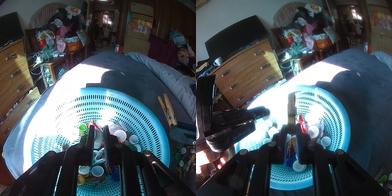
How much farther off is the spot at (358, 53) than the wooden clothespin at (291, 110)?
[A] 115.8 cm [B] 61.1 cm
=> B
The spot at (256, 133): less than 50 cm from camera?
[A] No [B] Yes
=> B
Need depth of the spot at (342, 89) from the camera.
[A] 84.9 cm [B] 23.4 cm [C] 12.3 cm [D] 44.6 cm
=> D
Which is the more distant of the spot at (255, 81) and the spot at (224, 65)?
[A] the spot at (255, 81) [B] the spot at (224, 65)
=> A
How far is the spot at (222, 39) from me, looking through this camera?
[A] 122.8 cm [B] 77.6 cm
=> B
How far away from the viewer does the spot at (350, 58) sit?
[A] 18.7 cm [B] 67.4 cm [C] 128.0 cm [D] 35.5 cm
=> B
In three-dimensional space, how far apart are the spot at (358, 53) and the wooden clothespin at (291, 110)?
[A] 105.6 cm [B] 201.3 cm
=> A
